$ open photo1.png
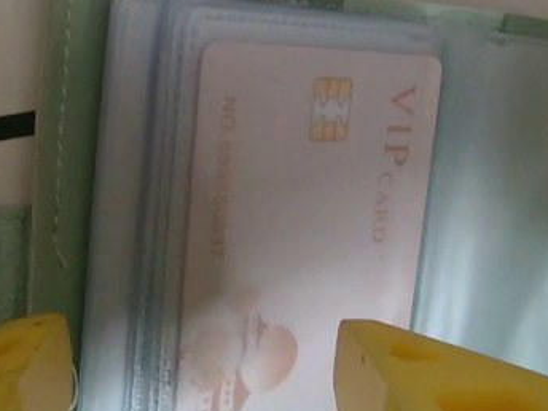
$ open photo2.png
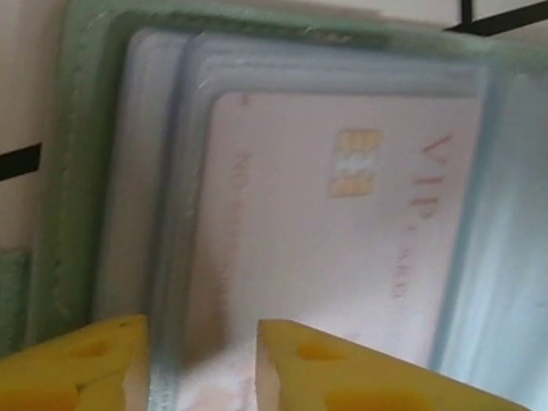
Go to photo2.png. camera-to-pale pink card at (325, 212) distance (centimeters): 10.4
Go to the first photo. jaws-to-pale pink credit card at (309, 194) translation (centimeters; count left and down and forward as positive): [-1.9, -0.9, +2.8]
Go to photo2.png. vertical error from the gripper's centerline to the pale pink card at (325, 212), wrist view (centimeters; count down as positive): -1.2
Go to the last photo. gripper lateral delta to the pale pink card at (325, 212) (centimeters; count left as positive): -2.0
